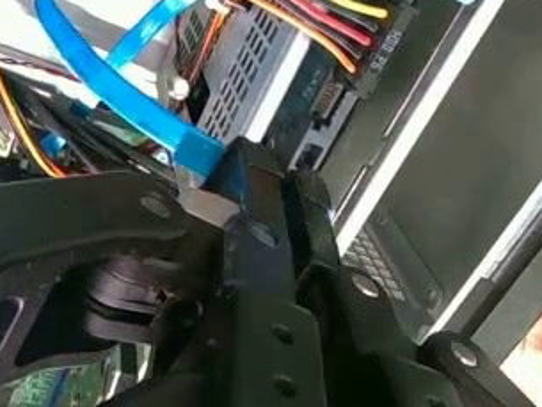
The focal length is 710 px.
- Give an estimate of the distance between the point at (414, 146) and the point at (262, 315). Report lengths in millimeters. Just the number.
= 225
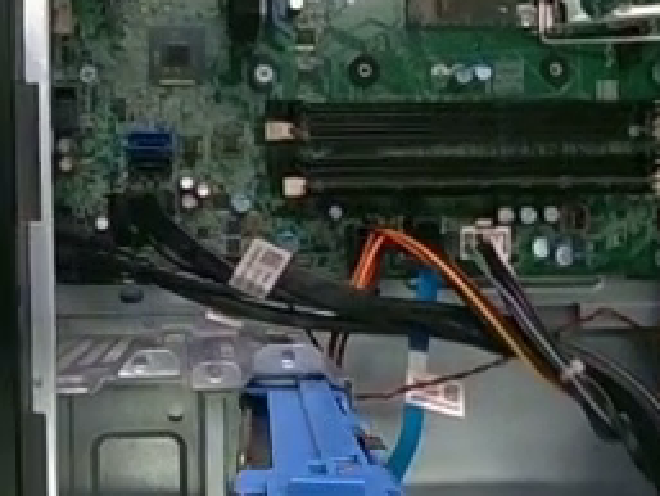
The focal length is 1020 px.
- Give an estimate of the distance between the point at (150, 16) and the point at (260, 206). Report lengths in millimeters. Just the number.
= 83
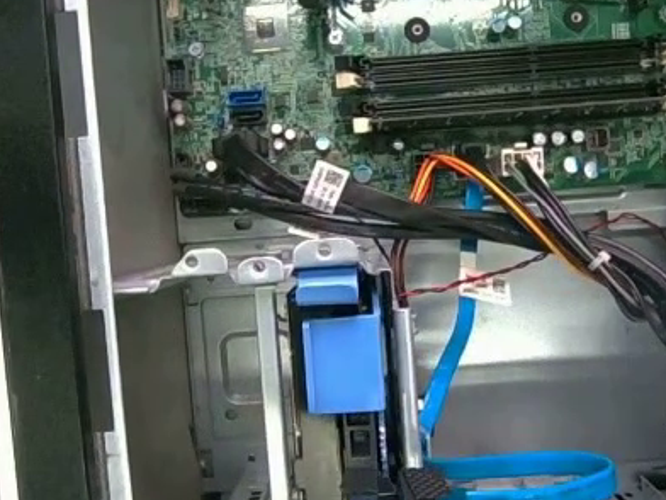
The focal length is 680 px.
- Give an estimate of the distance between the point at (634, 337) and the point at (520, 301). Report lengths in millimeters. Just the number.
= 60
